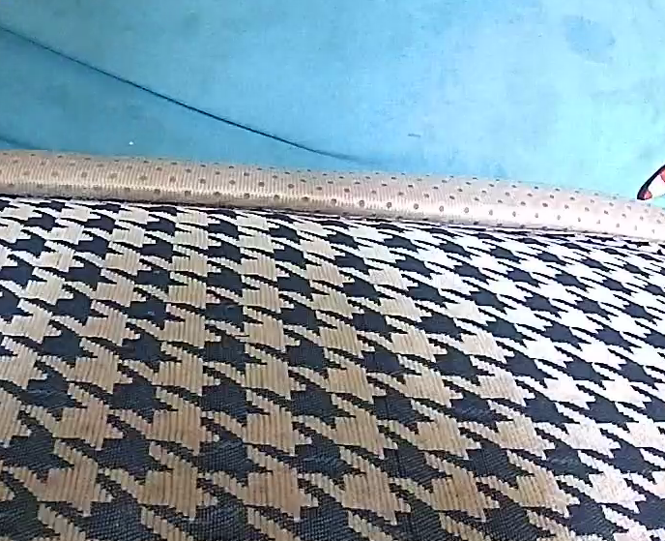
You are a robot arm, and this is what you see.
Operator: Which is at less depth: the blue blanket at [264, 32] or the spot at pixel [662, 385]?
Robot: The spot at pixel [662, 385]
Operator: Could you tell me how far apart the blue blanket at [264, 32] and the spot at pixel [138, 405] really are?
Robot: 8.8 inches
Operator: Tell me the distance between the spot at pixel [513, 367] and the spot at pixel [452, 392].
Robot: 1.2 inches
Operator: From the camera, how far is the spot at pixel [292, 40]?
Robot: 13.8 inches
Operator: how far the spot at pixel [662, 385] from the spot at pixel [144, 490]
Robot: 7.5 inches
